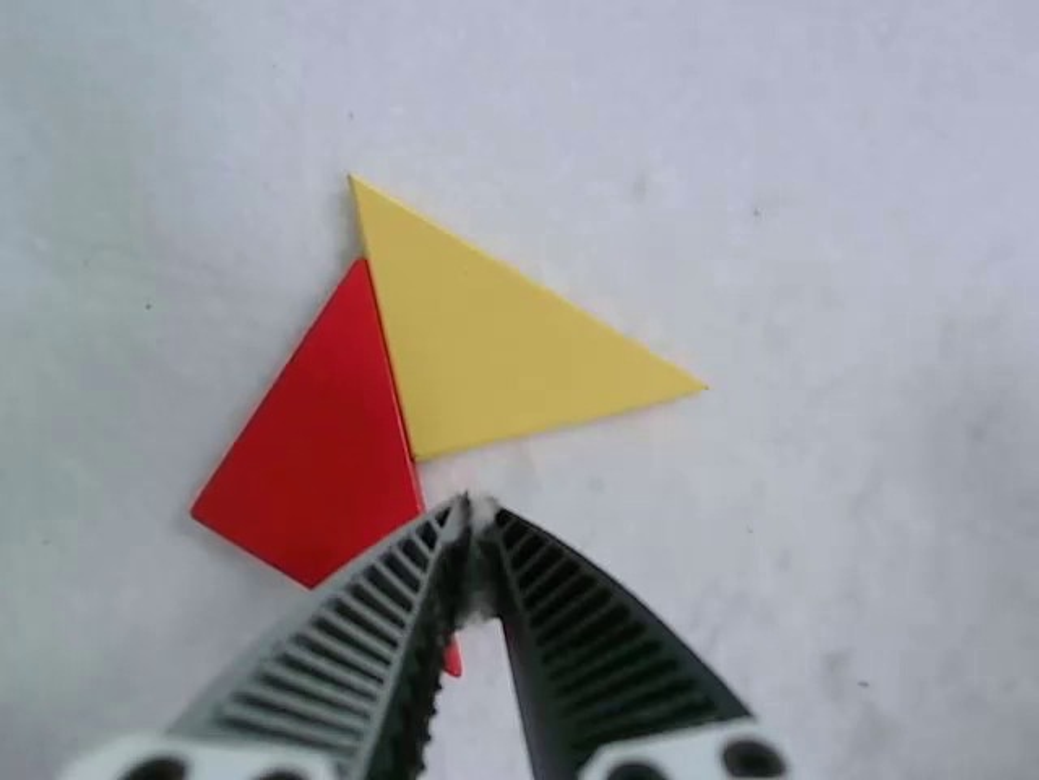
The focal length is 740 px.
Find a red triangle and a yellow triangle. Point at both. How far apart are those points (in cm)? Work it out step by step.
Red triangle: at (317, 457), depth ~ 15.9 cm
Yellow triangle: at (505, 348), depth ~ 15.7 cm
Difference across the image ~ 4.7 cm
Depth difference = 15.9 - 15.7 = 0.2 cm
Straight-line distance = sqrt(difference across the image**2 + depth difference**2) = sqrt(4.7**2 + 0.2**2) = 4.7 cm
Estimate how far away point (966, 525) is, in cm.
15.8
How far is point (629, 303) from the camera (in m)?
0.160
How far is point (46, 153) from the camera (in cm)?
16.6
